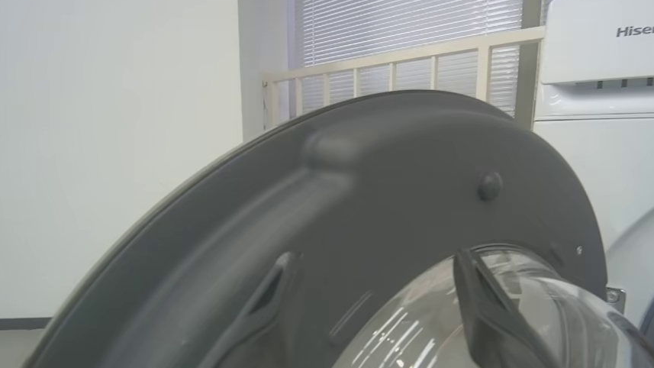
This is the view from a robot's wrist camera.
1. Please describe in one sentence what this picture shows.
The picture shows a close view of an open, round, dark grey appliance door with a clear bulging centre, with two dark gripper fingers in front of it and a pale railing, window blinds and a white appliance behind.
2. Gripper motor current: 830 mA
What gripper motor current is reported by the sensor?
830 mA
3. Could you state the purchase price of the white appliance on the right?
The photo cannot show its price.
4. please estimate depth for point (496, 17)
(Unit: meters) Leave out the unit.
1.31
5. In this picture, how far from the camera is the railing at pixel (410, 54)? (Unit: meters) Leave out the unit.
1.35
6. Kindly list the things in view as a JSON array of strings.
["round dark grey appliance door", "gripper fingers", "white appliance", "railing", "window blinds", "white wall"]
